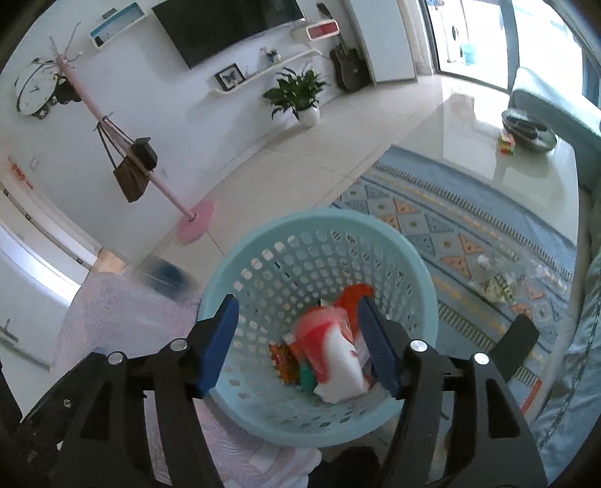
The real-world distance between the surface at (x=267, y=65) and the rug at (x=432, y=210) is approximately 6 feet.
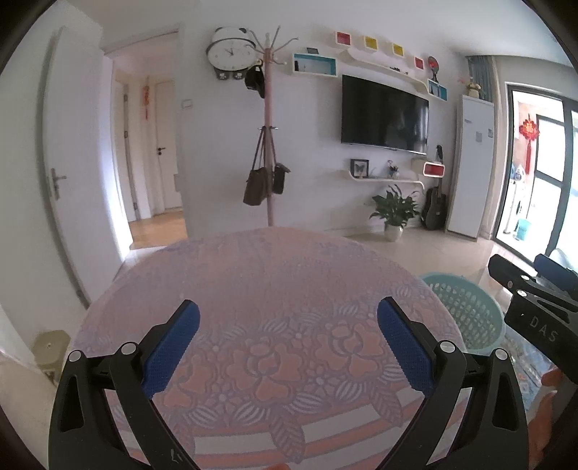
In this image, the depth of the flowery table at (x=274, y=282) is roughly 1 foot.
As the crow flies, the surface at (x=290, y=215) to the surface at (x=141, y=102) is 9 feet.
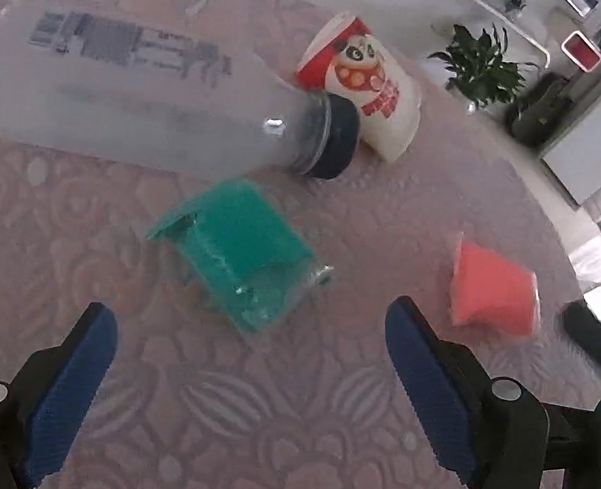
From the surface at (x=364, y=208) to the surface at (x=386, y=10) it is 6 feet.
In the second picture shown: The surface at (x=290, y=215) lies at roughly 6 feet from the camera.
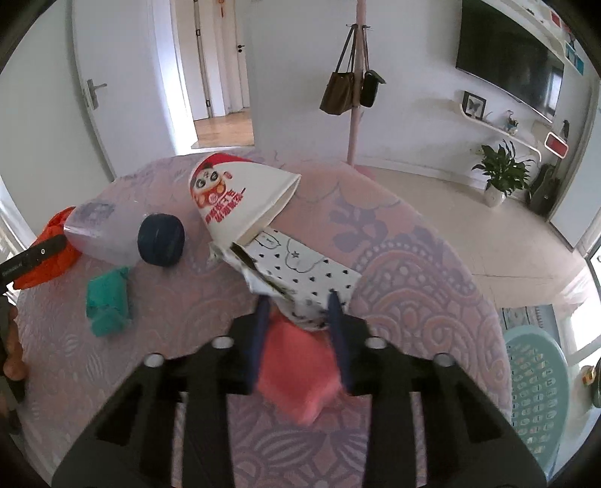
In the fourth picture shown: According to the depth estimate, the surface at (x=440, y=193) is 5 feet from the camera.
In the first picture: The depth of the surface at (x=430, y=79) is 5 feet.
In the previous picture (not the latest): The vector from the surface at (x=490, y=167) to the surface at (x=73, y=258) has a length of 1 foot.
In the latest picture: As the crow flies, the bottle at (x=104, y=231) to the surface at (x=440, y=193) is 6 feet.
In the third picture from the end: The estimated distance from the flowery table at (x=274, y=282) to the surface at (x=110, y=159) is 7 feet.
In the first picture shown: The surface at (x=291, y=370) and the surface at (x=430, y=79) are 9 feet apart.
